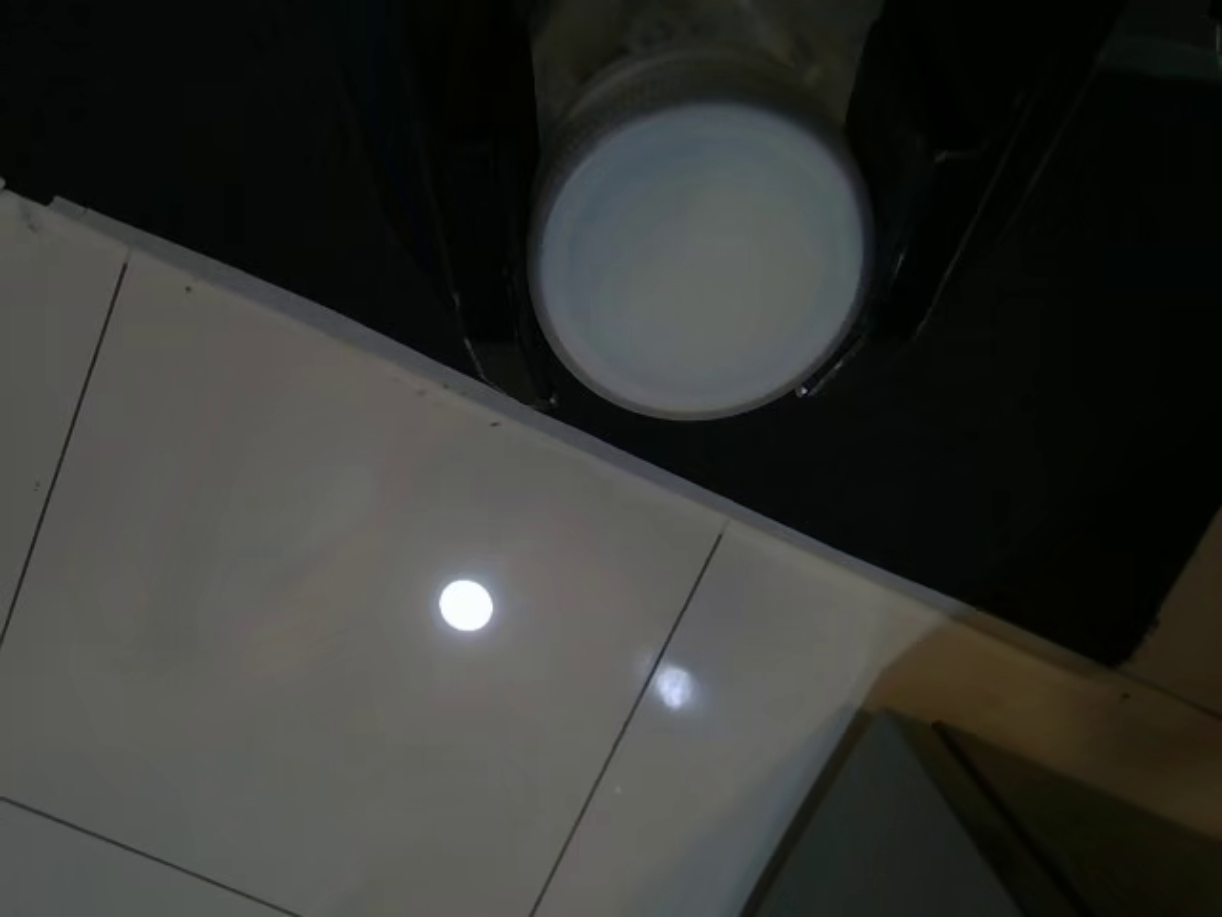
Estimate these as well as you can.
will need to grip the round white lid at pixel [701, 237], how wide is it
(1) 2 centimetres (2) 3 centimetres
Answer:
(2) 3 centimetres
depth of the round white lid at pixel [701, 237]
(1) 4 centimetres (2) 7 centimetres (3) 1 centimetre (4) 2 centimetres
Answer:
(2) 7 centimetres
